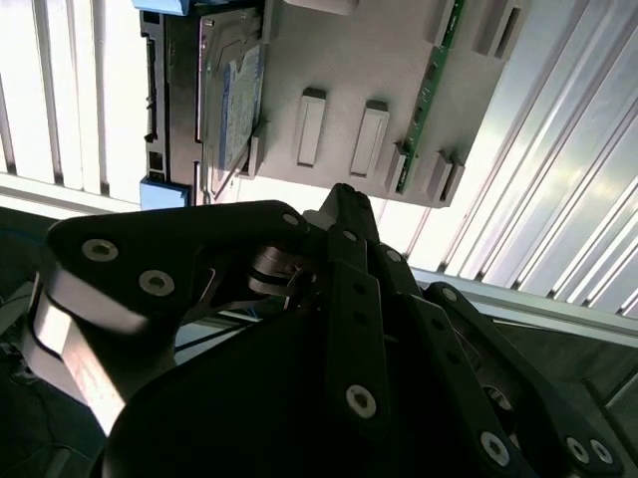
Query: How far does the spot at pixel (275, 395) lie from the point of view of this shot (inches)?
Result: About 2.7 inches
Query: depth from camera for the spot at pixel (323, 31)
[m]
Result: About 0.266 meters
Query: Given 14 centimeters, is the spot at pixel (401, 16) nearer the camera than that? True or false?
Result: False
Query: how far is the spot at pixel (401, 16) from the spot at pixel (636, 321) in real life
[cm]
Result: About 38.3 centimeters
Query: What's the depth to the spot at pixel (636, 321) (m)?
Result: About 0.399 meters
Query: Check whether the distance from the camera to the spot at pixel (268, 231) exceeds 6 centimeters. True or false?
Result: True
